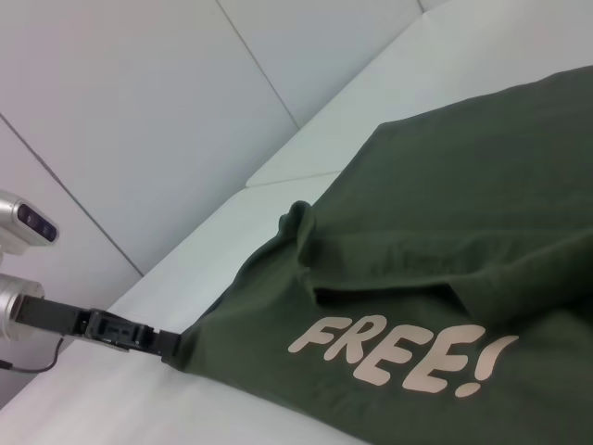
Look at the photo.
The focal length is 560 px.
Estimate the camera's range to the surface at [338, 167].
Roughly 75.3 cm

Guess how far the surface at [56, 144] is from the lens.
Roughly 84.8 cm

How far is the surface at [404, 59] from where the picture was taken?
Roughly 103.0 cm

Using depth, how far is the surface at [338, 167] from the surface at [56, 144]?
Roughly 42.9 cm

